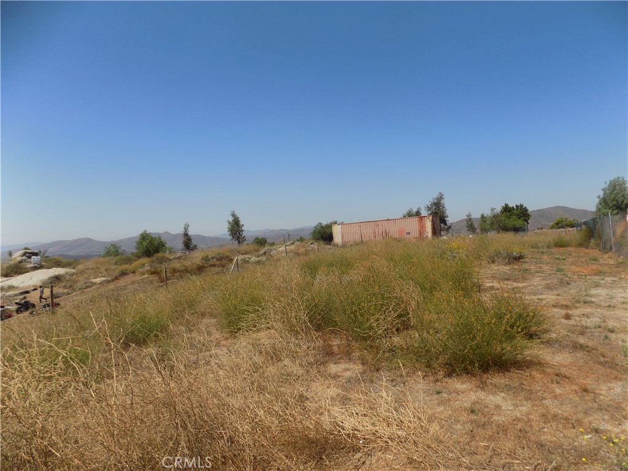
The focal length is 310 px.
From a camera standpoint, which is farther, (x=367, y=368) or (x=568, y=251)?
(x=568, y=251)

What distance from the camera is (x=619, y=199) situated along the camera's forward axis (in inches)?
1950

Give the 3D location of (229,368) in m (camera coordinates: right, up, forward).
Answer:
(-0.78, -1.22, 2.86)

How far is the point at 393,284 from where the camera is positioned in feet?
17.7

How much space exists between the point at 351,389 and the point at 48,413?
272 cm

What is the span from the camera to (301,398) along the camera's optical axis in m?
2.75

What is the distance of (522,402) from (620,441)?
75 centimetres

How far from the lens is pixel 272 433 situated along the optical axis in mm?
2279

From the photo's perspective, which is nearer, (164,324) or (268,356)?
(268,356)

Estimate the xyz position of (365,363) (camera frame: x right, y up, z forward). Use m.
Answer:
(0.70, -1.77, 4.28)

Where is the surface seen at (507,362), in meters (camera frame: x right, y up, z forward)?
(2.38, -1.56, 3.82)

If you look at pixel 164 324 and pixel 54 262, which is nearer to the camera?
pixel 164 324

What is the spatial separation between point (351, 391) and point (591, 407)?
2282 mm

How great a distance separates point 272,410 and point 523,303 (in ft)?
14.2

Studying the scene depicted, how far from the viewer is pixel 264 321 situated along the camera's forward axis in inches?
202

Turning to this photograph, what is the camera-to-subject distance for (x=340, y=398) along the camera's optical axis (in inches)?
127

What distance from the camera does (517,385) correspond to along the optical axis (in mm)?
3426

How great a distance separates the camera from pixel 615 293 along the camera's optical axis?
7.09m

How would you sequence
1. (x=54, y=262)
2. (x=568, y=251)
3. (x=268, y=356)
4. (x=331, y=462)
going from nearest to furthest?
(x=331, y=462) → (x=268, y=356) → (x=568, y=251) → (x=54, y=262)

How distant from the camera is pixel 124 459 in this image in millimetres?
1942

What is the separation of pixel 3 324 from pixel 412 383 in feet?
26.2

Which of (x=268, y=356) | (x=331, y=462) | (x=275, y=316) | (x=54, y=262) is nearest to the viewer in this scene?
(x=331, y=462)

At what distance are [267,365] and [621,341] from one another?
16.4 feet
